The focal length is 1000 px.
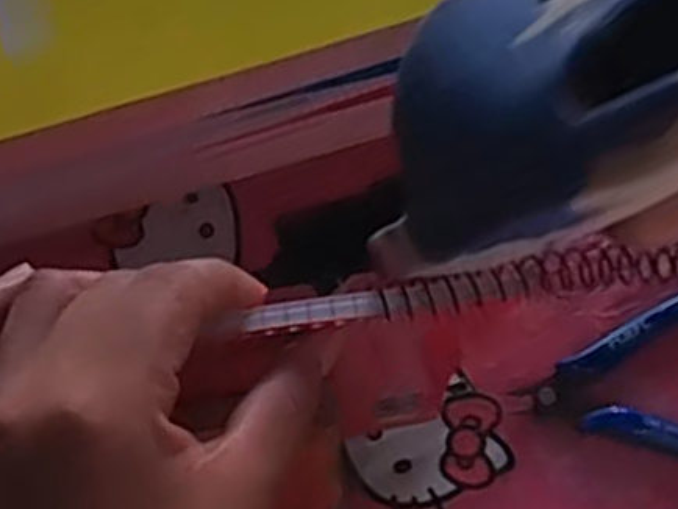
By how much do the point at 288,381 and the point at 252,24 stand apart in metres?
0.236

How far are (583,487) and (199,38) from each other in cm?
26.6

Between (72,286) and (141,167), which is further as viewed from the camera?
(141,167)

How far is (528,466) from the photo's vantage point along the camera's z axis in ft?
1.522

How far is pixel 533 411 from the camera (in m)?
0.472

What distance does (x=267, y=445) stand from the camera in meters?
0.254

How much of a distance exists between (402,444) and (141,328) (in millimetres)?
257

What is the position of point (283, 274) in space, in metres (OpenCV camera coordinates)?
(-0.028, 0.009, 0.495)

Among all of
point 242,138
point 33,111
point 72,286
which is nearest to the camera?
point 72,286

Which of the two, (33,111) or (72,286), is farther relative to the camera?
(33,111)

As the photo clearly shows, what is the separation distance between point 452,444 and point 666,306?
117mm

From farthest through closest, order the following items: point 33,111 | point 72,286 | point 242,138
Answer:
point 242,138 > point 33,111 > point 72,286

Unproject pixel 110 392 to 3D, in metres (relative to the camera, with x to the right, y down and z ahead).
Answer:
(-0.051, 0.031, 0.220)

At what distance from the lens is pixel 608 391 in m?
0.474

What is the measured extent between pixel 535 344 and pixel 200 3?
0.739ft

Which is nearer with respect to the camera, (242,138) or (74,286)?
(74,286)

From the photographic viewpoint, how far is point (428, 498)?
0.458 m

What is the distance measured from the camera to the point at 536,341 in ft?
1.599

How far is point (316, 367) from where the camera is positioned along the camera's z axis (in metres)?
0.276

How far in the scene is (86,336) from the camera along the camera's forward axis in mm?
228

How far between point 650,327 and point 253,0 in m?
0.237

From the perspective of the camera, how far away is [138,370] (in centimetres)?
22.5

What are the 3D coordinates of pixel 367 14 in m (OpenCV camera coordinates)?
(0.013, -0.109, 0.451)
